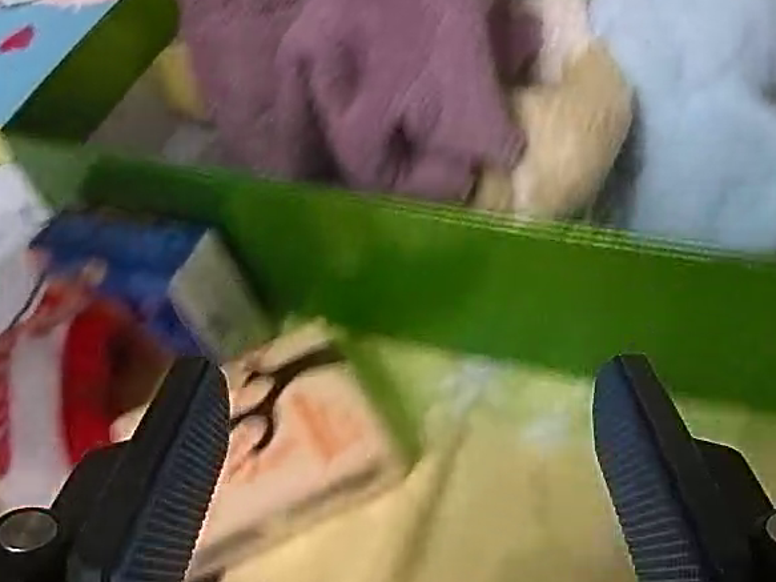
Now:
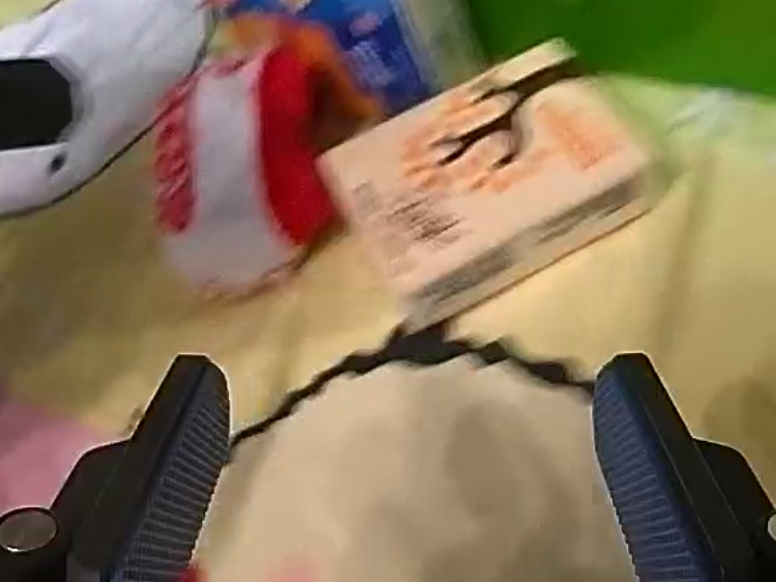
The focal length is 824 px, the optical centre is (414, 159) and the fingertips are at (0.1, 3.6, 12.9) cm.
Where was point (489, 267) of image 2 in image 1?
[245, 537]
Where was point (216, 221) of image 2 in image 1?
[27, 473]
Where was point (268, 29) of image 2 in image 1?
[75, 294]
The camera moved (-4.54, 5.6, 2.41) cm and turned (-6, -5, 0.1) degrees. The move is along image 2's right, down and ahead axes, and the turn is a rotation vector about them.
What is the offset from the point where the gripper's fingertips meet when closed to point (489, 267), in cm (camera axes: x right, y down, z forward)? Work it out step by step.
In image 1: (245, 537)
Lens distortion: too large to triangulate
Estimated depth ≈ 19.3 cm
Right of the camera = (x - centre x) * depth / focal length = (489 - 414) * 19.3 / 824 = 1.8 cm
Down from the camera = (y - centre y) * depth / focal length = (267 - 159) * 19.3 / 824 = 2.5 cm
Offset = (right, down, depth) - fingertips = (1.8, 2.5, 19.3) - (0.1, 3.6, 12.9) = (1.7, -1.1, 6.4) cm
Between the fingers? no
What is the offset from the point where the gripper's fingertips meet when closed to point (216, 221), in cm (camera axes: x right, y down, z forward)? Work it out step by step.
In image 1: (27, 473)
Lens distortion: too large to triangulate
Estimated depth ≈ 21.3 cm
Right of the camera = (x - centre x) * depth / focal length = (216 - 414) * 21.3 / 824 = -5.1 cm
Down from the camera = (y - centre y) * depth / focal length = (221 - 159) * 21.3 / 824 = 1.6 cm
Offset = (right, down, depth) - fingertips = (-5.1, 1.6, 21.3) - (0.1, 3.6, 12.9) = (-5.2, -2.0, 8.4) cm
Between the fingers? no
